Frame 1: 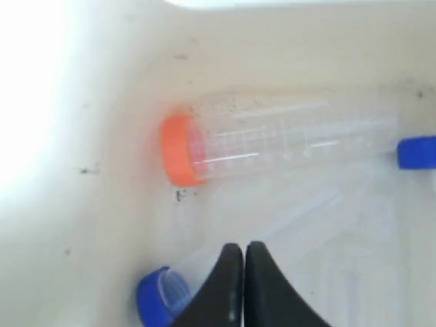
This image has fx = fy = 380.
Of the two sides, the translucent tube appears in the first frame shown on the right.
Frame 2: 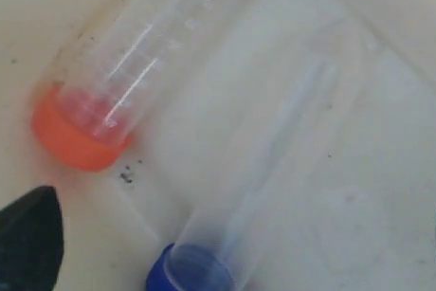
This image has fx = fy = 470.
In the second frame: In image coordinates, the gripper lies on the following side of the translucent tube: right.
